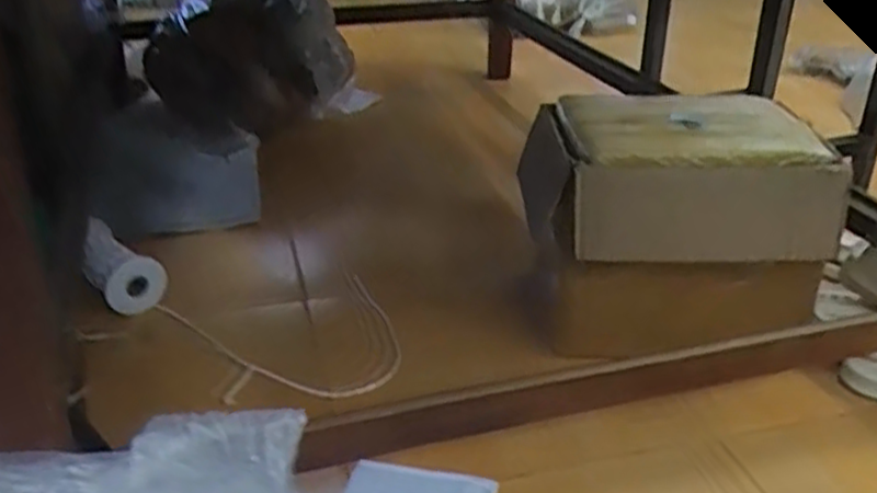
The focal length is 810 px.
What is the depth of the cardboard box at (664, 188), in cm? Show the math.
Endpoints: (516, 174), (851, 174)
Actual size ~ 40.5 cm
Apparent size = 851 - 516 = 335 px
Depth = focal length * actual size / apparent size = 810 * 40.5 / 335 = 97.9 cm
